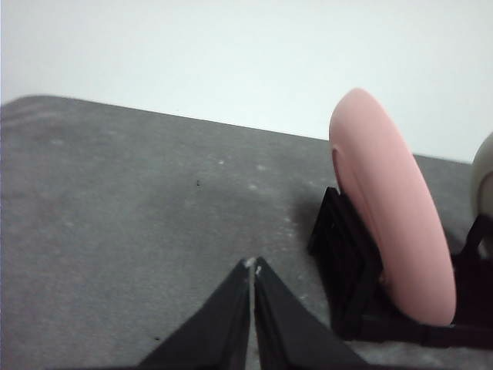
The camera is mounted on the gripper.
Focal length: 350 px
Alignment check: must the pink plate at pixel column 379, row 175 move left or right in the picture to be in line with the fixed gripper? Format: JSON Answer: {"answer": "left"}
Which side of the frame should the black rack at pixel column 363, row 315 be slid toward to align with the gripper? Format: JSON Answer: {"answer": "left"}
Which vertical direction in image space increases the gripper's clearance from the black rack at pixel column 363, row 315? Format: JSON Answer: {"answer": "up"}
